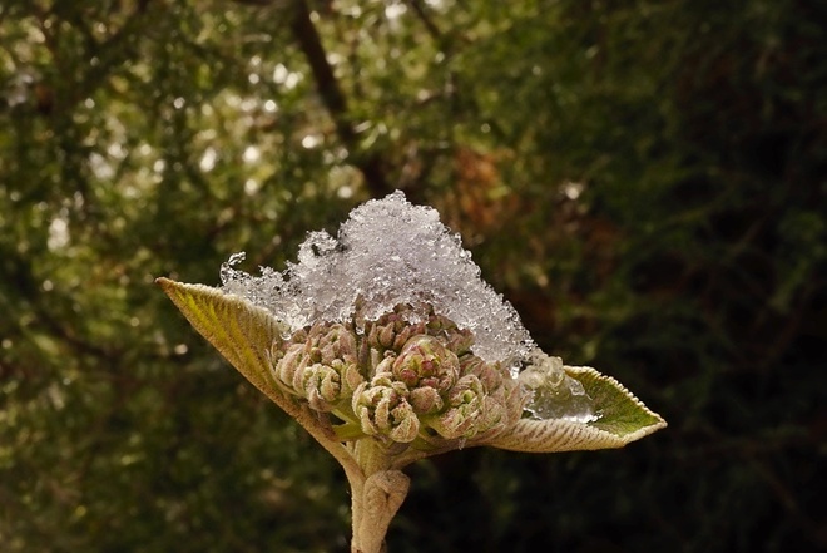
Prompt: How far from the camera would you say the plant bud cluster at (400, 379) is in centimetres?
Response: approx. 20.3 centimeters

Prompt: Can you estimate how long the plant bud cluster at (400, 379) is in centimetres?
Response: approx. 3.0 centimeters

Prompt: Could you tell me how far apart the flower bud at (386, 409) and the plant bud cluster at (400, 379) really are in centimetres?
Response: approx. 0.6 centimeters

